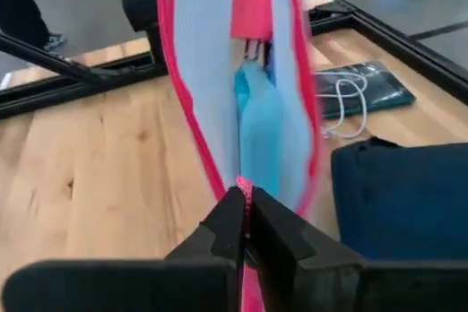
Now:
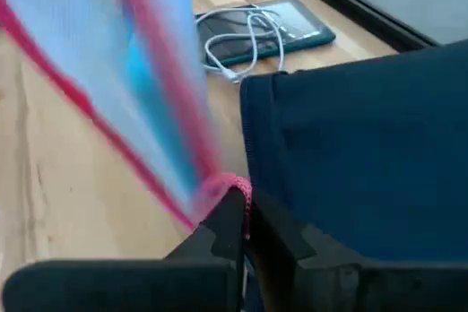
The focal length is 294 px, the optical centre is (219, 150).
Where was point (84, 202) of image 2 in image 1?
hidden
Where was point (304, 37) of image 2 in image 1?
[386, 98]
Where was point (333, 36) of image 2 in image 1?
[414, 97]
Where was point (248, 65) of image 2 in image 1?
[337, 121]
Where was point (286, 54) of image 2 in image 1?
[369, 114]
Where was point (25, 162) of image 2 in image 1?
[167, 186]
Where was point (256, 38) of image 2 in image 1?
[344, 99]
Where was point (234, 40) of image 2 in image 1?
[326, 99]
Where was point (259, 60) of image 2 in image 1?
[346, 118]
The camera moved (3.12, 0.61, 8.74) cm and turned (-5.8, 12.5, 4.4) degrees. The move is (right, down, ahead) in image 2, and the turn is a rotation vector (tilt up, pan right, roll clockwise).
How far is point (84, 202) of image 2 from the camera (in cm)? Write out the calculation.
Match in image 1: hidden, so can't triangulate
Depth by eye ≈ 23.3 cm
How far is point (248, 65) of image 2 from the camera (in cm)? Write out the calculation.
Match in image 1: (337, 121)
Lens distortion: small
With the camera's turn undone = (337, 121) rotated by (5.8, -12.5, -4.4) degrees = (265, 87)
Parallax in y = 87 - 65 = 22 px
Pixels from centre = 87 - 150 = -63 px
Depth = (focal length * move down - pixels from centre * move ahead) / parallax = (294 * 0.61 - (-63) * 8.74) / 22 = (179.34 - (-550.62)) / 22 = 729.96 / 22 = 33.2 cm
